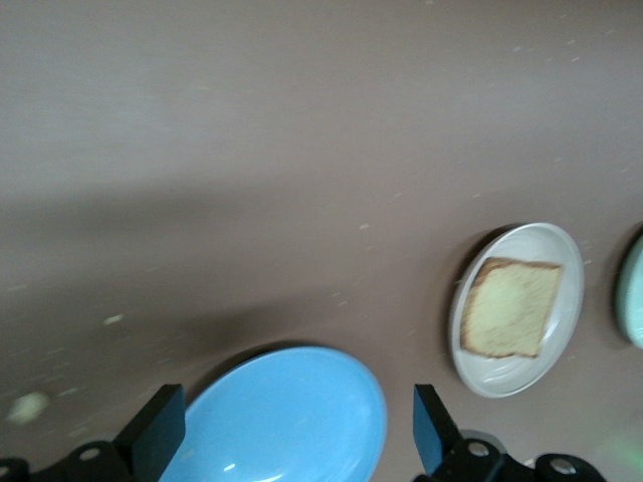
**Question:** please estimate depth for point (565, 219)
Give it in cm. Number only.
**Answer:** 46.6

**Question:** Please tell me whether point (174, 227) or the beige plate near (563, 271) is farther from the camera.
**Answer:** beige plate near (563, 271)

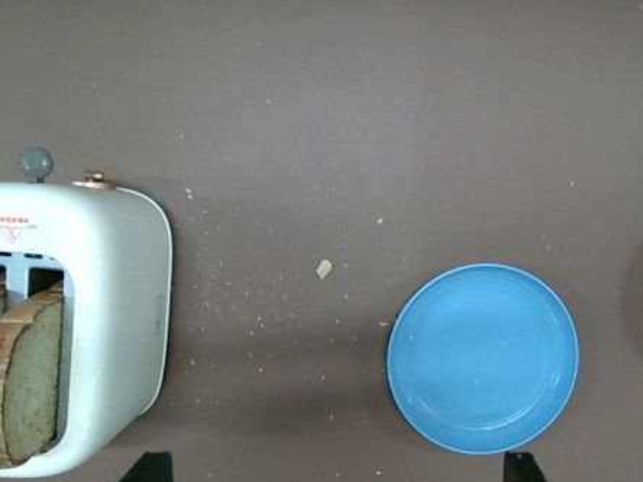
**Question:** please estimate depth for the blue plate near (482, 356)
Give it in cm. Number only.
**Answer:** 57.4

**Question:** Please tell me whether point (15, 51) or the white toaster near (112, 319) is farther from the camera.
**Answer:** point (15, 51)

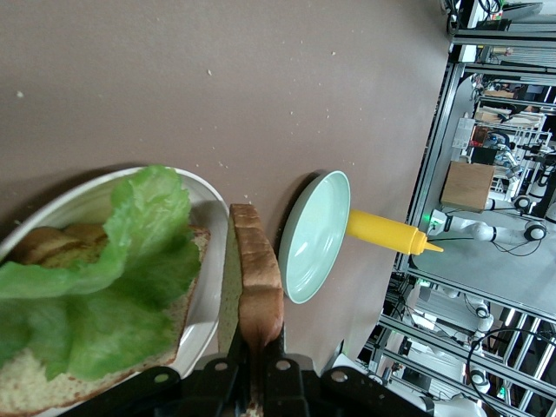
**Question:** please estimate depth for the bread slice near (260, 287)
Give it in cm. Number only.
**Answer:** 15.3

**Question:** Please tell me whether point (353, 296) or point (223, 185) is farther from the camera.
**Answer:** point (353, 296)

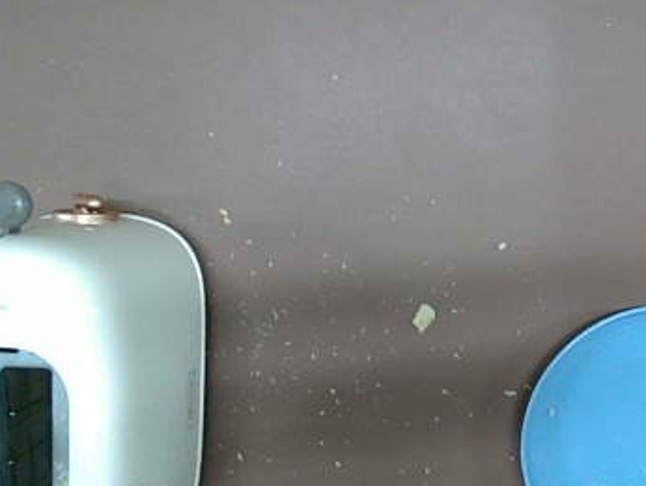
**Question:** please estimate depth for the toaster near (36, 335)
Give it in cm. Number only.
**Answer:** 37.0

**Question:** Please tell me whether point (473, 296) or point (34, 318) is farther from the camera.
**Answer:** point (473, 296)

